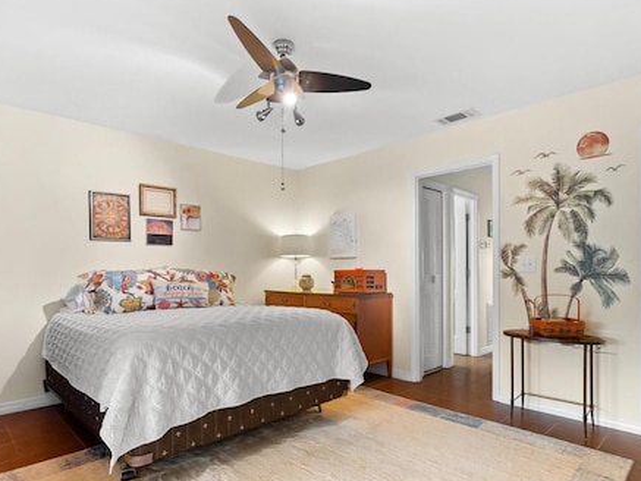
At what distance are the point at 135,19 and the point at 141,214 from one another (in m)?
2.17

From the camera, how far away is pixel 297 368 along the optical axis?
8.69 ft

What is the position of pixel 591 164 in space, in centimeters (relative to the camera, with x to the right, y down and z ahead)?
(198, -54, 289)

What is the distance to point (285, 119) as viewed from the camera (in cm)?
367

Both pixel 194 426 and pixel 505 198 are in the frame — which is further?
pixel 505 198

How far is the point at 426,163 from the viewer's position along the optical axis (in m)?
3.99

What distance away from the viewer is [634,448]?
234 cm

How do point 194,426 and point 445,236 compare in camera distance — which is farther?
point 445,236

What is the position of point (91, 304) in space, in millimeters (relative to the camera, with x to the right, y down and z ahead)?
(-1844, 528, 3374)

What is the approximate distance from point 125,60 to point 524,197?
9.86ft

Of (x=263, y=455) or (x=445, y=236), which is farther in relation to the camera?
(x=445, y=236)

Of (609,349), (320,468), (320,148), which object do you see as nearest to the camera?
(320,468)

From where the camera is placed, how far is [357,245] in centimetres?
460

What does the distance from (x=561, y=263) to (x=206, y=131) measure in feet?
10.8

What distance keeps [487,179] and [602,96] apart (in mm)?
2412

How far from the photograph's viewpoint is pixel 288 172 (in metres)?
5.36

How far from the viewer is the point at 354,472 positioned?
6.88 feet

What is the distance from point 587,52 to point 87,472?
3753 mm

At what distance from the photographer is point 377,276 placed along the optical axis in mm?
4206

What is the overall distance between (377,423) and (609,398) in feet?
5.44

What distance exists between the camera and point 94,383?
7.22 ft

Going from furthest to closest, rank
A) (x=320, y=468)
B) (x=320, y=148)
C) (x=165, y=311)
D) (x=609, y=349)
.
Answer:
(x=320, y=148), (x=165, y=311), (x=609, y=349), (x=320, y=468)

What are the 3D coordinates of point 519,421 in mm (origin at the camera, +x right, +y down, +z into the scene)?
(1461, 1324, 2801)
